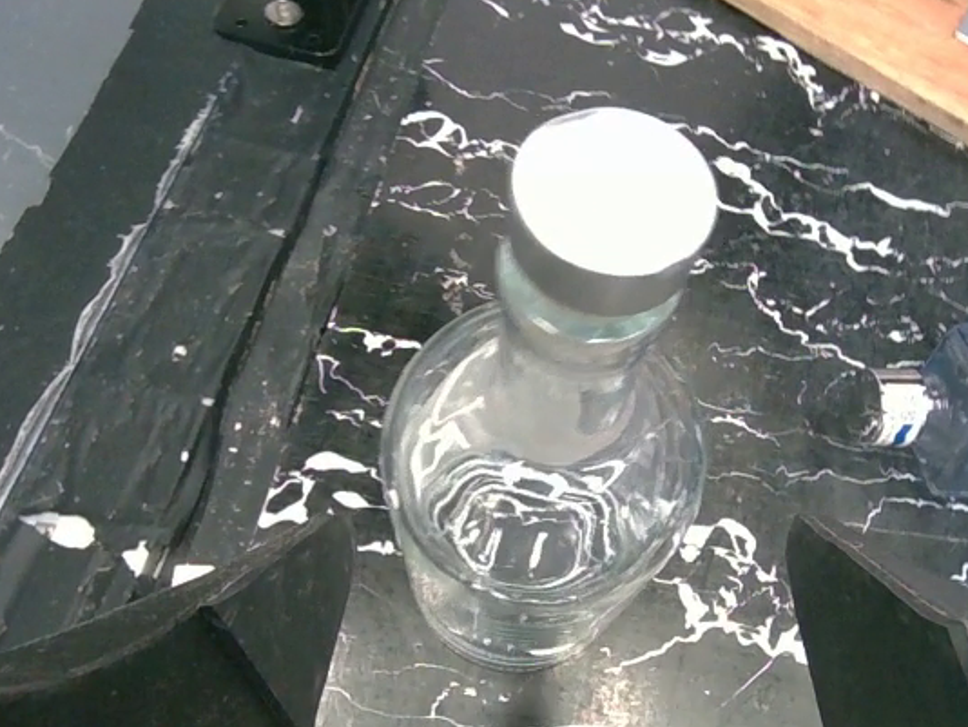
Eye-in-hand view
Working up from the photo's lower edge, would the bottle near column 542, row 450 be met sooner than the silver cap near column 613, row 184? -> yes
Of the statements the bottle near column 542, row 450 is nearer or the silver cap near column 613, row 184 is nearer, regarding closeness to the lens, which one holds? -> the silver cap is nearer
